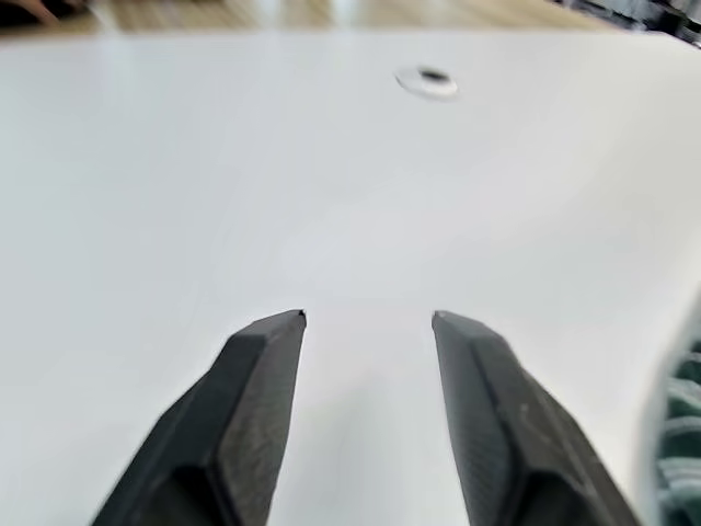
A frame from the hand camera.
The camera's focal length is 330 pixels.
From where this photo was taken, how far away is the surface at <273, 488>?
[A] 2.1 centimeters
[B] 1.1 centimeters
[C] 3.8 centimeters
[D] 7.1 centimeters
D
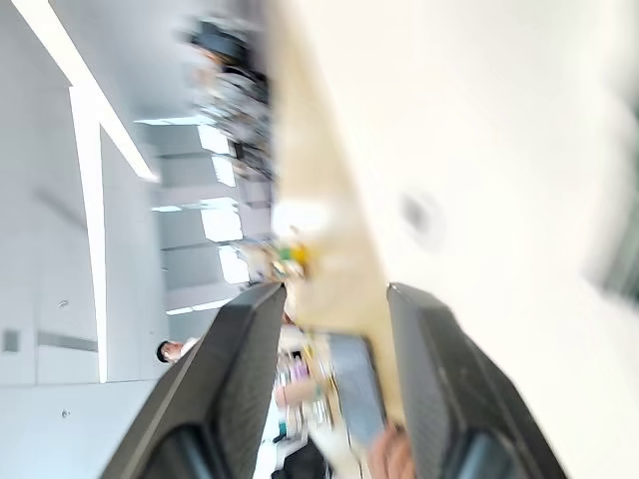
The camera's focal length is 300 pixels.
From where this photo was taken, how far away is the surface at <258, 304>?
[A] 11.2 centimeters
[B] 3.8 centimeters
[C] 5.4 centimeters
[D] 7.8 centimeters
D
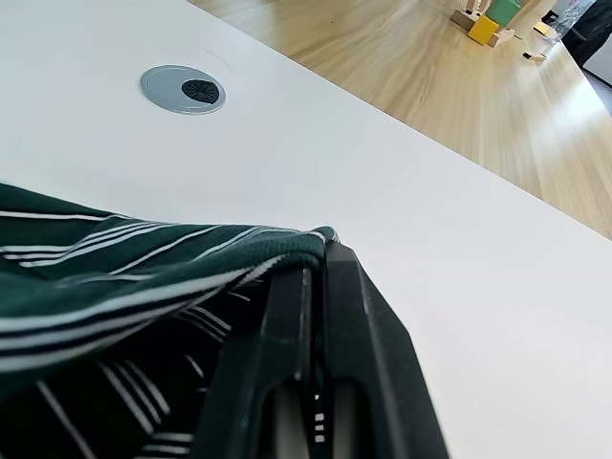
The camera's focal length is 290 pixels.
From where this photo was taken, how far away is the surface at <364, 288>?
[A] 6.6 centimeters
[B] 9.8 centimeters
A
